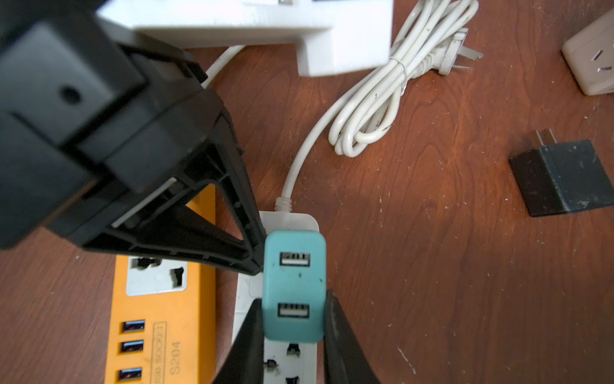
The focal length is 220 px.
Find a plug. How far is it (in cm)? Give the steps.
Pixel: (295, 250)
Edges: (262, 284), (325, 287)
Apparent size = √((325 - 262)² + (287 - 284)²) = 63 px
Real size ≈ 2.4 cm
Depth = focal length · real size / apparent size = 220 · 2.4 / 63 = 8.4 cm
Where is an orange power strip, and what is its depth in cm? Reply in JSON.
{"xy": [163, 325], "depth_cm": 11.9}
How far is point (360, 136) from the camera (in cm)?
15.5
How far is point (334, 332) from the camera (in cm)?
7.6
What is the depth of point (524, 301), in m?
0.168
